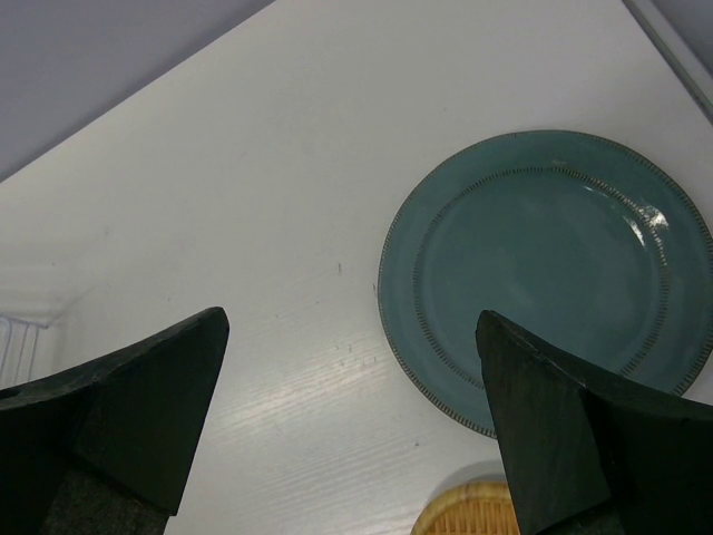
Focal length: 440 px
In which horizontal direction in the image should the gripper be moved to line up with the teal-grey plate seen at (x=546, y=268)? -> Right
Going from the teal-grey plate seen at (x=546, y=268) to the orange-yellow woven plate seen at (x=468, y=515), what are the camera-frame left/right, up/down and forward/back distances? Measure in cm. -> Left by 6.1 centimeters / down by 16.4 centimeters / back by 2.3 centimeters
